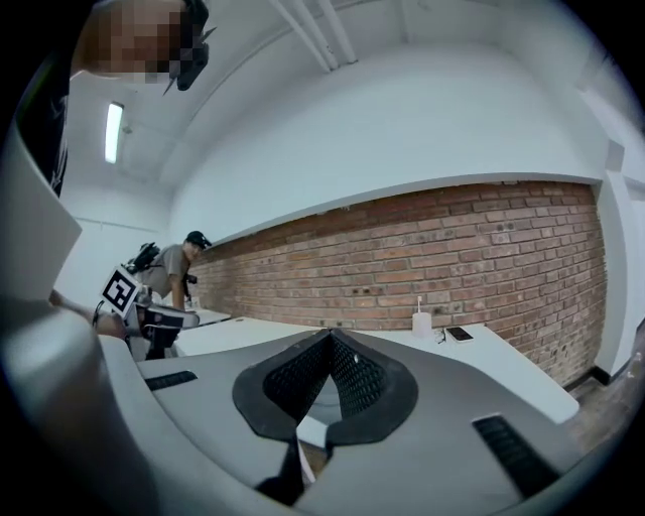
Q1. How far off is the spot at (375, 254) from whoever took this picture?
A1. about 29.9 inches

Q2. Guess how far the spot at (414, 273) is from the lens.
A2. about 26.6 inches

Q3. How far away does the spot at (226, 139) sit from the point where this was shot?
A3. about 52.6 inches

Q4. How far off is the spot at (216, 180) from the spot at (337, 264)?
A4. about 63.1 inches

